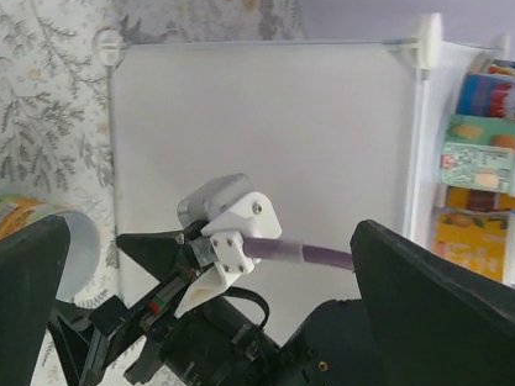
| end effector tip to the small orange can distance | 286 mm |
